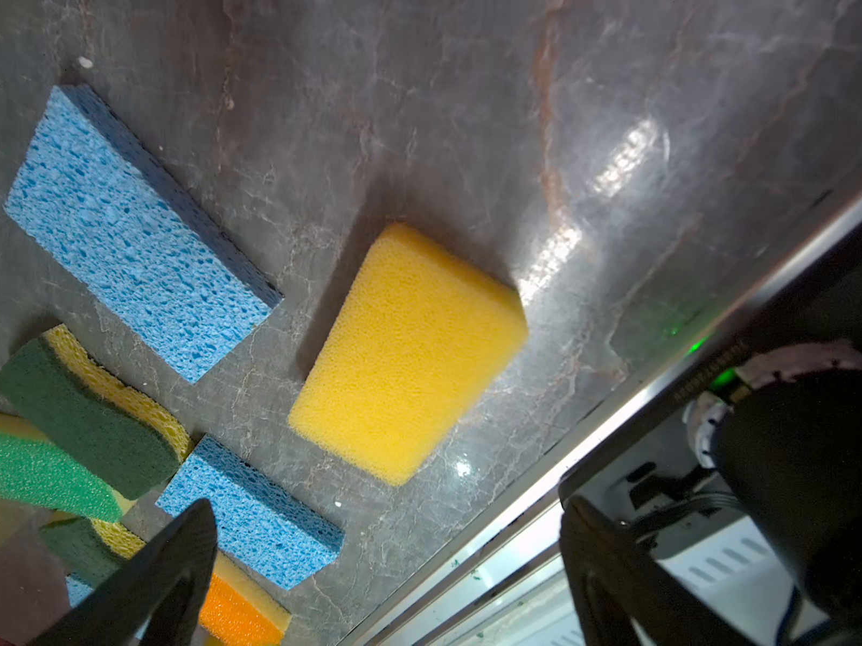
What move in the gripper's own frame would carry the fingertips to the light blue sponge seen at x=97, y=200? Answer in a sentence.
Go 13.0 cm to the left, 5.6 cm up and 11.1 cm forward.
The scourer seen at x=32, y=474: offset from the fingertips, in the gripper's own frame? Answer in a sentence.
The TCP reaches the scourer seen at x=32, y=474 after a tool-frame translation of 26.2 cm to the left, 13.7 cm down and 13.4 cm forward.
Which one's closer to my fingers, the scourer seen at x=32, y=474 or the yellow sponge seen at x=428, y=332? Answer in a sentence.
The yellow sponge — that one's closer.
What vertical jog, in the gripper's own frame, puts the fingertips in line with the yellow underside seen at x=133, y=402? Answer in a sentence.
The TCP, moving up or down in the end effector's frame to center on the yellow underside seen at x=133, y=402, needs to go 6.3 cm down.
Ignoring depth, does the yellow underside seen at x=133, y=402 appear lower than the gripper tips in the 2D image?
No.
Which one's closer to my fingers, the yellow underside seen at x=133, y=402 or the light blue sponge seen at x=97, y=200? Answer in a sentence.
The light blue sponge — that one's closer.
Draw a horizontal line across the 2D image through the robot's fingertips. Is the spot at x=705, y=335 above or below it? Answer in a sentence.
In the 2D image, the spot at x=705, y=335 is above the robot's fingertips.
